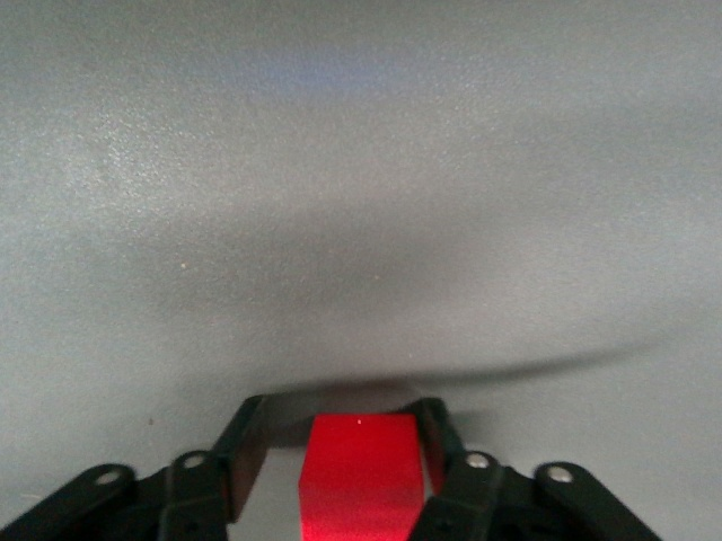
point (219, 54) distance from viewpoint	0.122 m
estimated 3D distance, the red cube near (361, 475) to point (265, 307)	0.058 m
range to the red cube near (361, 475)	0.124 m
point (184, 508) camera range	0.088 m
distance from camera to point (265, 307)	0.141 m
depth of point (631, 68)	0.121 m
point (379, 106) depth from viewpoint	0.125 m
